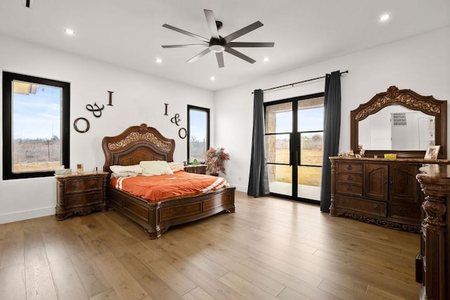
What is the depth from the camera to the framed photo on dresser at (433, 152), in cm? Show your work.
Edge pixels: (424, 158), (440, 145)
Physical size across the view ~ 31.5 cm
Size in the image = sqrt((440 - 424)**2 + (158 - 145)**2) = 21 px
Focal length ~ 210 px
Distance from the camera = focal length * physical size / size in the image = 210 * 31.5 / 21 = 315.0 cm
